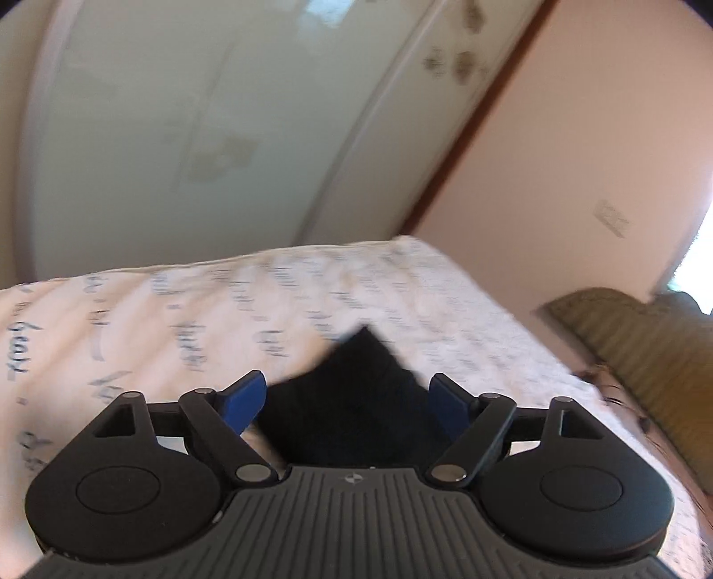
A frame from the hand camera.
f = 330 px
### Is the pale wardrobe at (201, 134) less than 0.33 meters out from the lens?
Nope

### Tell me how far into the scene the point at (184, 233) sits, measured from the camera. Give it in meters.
The point at (184, 233) sits about 0.668 meters away.

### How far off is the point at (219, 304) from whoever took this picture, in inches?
It's roughly 11.4 inches from the lens.

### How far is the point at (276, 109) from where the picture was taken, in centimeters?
Its depth is about 61.6 centimeters.

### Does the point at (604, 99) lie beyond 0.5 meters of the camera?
Yep

